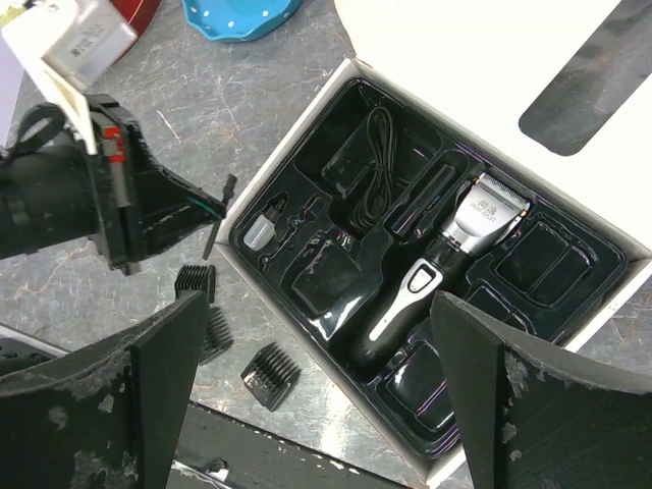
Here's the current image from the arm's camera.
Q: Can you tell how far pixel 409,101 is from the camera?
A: Approximately 32.2 cm.
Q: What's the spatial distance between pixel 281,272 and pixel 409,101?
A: The distance is about 17.8 cm.
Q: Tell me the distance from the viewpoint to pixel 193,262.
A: 45.7 cm.
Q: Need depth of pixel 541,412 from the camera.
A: 7.6 cm.
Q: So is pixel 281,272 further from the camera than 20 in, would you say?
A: no
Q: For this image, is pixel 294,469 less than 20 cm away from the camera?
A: no
